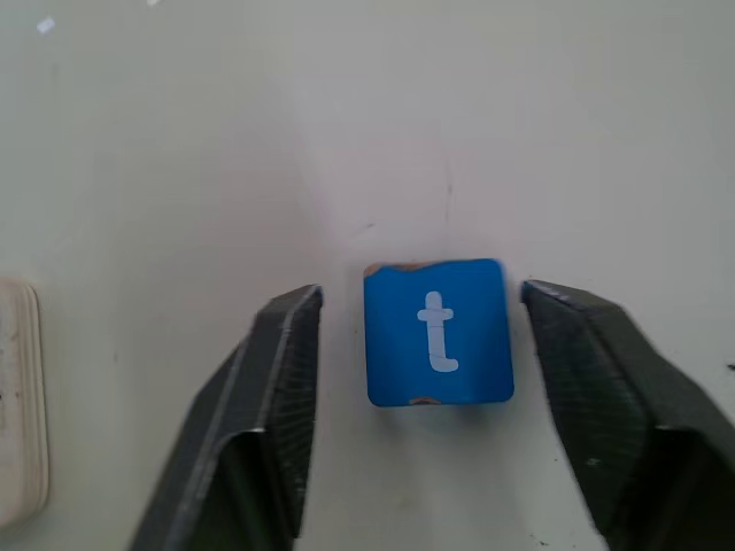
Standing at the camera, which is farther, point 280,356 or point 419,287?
point 419,287

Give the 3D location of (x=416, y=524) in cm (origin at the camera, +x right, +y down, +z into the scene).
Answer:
(1.2, 5.6, 10.1)

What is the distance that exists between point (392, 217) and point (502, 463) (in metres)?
0.066

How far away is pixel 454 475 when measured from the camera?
0.104 m

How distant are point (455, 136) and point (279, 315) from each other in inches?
3.04

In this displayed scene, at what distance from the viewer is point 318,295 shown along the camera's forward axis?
0.099 metres

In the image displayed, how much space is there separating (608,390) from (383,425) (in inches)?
2.15

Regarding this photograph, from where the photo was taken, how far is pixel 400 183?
0.407 ft

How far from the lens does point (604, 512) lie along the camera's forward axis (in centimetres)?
6.8

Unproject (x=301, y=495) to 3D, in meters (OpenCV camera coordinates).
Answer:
(-0.010, 0.036, 0.073)

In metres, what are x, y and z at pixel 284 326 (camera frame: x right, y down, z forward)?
(-0.013, 0.009, 0.076)

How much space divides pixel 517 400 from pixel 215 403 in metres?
0.073

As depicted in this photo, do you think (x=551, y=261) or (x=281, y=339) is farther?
(x=551, y=261)

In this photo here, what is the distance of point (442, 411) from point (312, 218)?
0.060m

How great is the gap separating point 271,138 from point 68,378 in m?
0.084

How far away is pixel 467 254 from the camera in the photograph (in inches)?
4.63

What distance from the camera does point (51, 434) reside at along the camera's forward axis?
113mm

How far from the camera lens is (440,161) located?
0.125 metres

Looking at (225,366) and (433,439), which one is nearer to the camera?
(225,366)

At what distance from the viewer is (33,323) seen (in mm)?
118

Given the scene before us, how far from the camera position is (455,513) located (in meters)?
0.102
